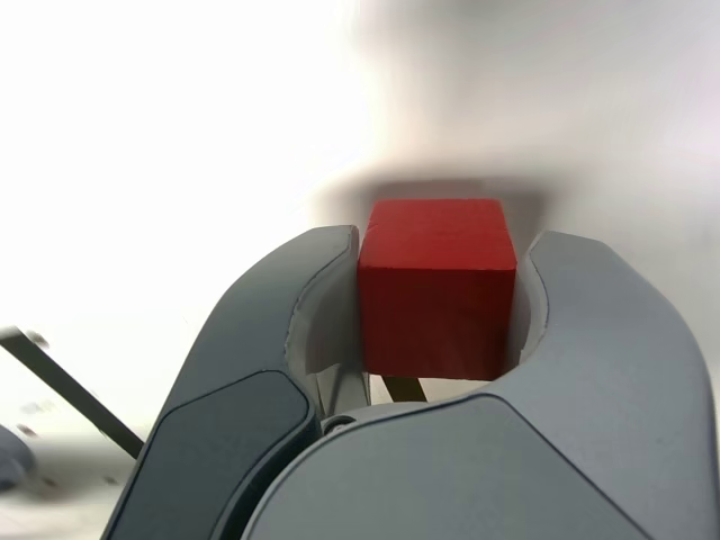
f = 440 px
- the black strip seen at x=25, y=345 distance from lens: 9 in.
